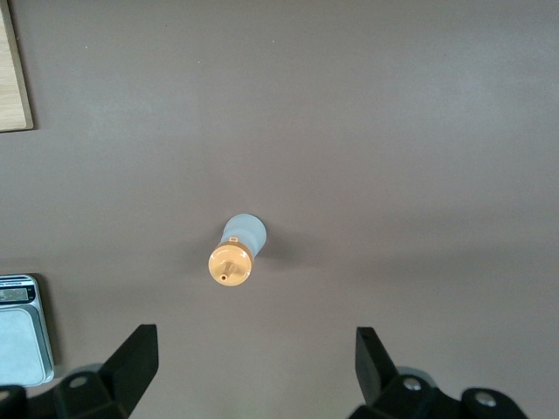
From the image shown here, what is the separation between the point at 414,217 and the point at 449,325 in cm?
20.7

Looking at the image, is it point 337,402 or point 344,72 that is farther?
point 337,402

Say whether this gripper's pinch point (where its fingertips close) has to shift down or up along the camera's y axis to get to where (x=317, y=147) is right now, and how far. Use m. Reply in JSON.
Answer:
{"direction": "up", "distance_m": 0.162}

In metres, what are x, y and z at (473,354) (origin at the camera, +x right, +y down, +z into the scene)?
(0.344, 0.258, 0.599)

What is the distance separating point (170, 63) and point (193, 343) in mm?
477

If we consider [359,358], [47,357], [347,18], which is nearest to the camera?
[359,358]

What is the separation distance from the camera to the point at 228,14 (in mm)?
510

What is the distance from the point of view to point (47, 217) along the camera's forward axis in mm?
572

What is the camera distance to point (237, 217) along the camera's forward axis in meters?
0.546

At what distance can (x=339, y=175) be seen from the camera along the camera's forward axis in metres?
0.549

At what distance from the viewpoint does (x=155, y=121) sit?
0.540 meters

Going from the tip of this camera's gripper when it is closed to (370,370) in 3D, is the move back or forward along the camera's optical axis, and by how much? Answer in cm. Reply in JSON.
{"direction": "back", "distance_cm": 4.2}

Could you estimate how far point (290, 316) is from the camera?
594 millimetres

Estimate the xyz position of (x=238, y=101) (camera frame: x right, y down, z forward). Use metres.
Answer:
(-0.067, -0.172, 0.532)

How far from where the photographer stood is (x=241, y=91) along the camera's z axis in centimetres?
52.9

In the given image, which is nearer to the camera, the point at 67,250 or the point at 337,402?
the point at 67,250

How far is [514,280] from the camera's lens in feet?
1.881

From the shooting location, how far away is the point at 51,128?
54.6 cm

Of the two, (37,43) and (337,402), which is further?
(337,402)

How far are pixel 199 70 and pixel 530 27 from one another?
0.506 metres

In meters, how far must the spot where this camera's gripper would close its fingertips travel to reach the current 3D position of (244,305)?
0.444

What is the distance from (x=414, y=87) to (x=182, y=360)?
61.2 centimetres

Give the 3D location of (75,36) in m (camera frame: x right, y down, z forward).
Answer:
(-0.320, -0.272, 0.520)

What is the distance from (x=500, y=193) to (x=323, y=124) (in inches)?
12.28

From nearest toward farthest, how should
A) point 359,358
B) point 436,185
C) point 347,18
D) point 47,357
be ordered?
point 359,358 < point 347,18 < point 436,185 < point 47,357

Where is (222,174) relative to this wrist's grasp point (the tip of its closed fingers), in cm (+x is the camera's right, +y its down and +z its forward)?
(-8.6, -12.0, 38.8)

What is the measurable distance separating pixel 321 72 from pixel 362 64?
2.53 inches
